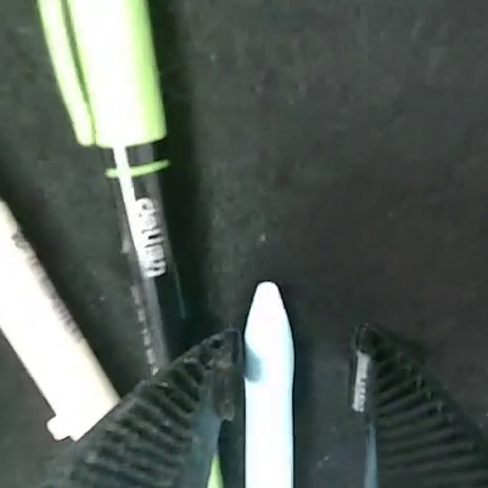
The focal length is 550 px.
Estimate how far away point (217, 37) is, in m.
0.099
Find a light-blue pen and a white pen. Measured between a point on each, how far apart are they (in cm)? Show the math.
Light-blue pen: pixel (267, 415), depth ≈ 12.9 cm
White pen: pixel (4, 281), depth ≈ 11.5 cm
Difference across the image ≈ 6.2 cm
Depth difference = 12.9 - 11.5 = 1.4 cm
Straight-line distance = sqrt(difference across the image^2 + depth difference^2) = sqrt(6.2^2 + 1.4^2) = 6.4 cm
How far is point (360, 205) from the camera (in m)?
0.112
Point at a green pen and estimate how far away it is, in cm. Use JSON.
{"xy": [112, 74], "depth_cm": 9.5}
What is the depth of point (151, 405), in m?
0.103
